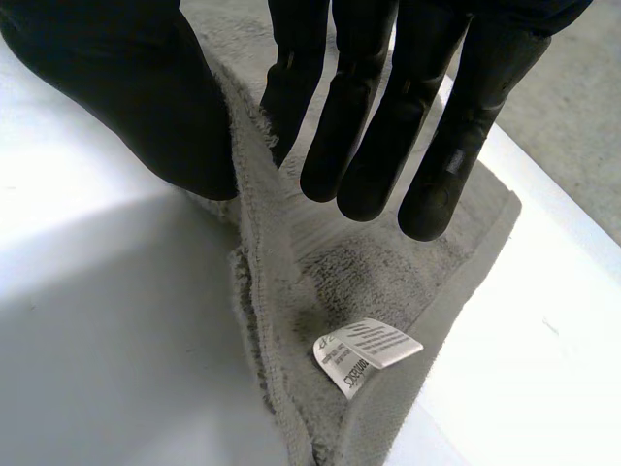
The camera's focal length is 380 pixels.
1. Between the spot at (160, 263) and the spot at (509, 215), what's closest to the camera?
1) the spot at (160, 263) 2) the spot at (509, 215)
1)
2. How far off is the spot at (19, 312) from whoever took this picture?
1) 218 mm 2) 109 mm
2)
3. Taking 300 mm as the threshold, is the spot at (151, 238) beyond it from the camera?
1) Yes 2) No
2)
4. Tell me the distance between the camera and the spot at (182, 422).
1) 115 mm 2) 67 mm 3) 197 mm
1)
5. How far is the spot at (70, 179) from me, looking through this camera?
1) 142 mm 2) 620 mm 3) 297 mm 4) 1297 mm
1)
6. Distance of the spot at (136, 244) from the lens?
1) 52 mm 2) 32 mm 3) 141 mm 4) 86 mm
3)
